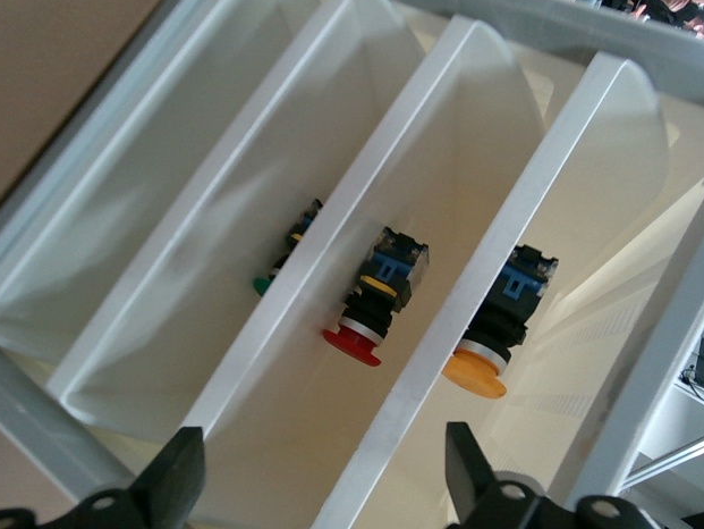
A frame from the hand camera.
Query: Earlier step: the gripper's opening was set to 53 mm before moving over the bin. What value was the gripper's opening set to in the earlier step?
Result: The gripper's opening was set to 53 mm.
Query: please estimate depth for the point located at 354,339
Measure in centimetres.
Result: 26.0
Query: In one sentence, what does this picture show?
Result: It shows a robot gripper's view of a divided bin holding a few push-button switches with coloured caps.
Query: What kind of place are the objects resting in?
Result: They are resting in a pale, off-white bin split into compartments by upright dividers.
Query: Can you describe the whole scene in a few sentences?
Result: A pale bin with several dividers is seen from above at a tilt, with two black gripper fingers at the bottom edge. Three push-button-like parts with black bodies sit in separate compartments, and their caps are green, red and orange. A brown surface is visible at the upper left.
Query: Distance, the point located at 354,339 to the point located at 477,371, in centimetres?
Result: 7.3
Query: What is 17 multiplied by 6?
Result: 17 multiplied by 6 is 102.
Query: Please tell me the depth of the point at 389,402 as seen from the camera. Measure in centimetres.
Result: 15.7
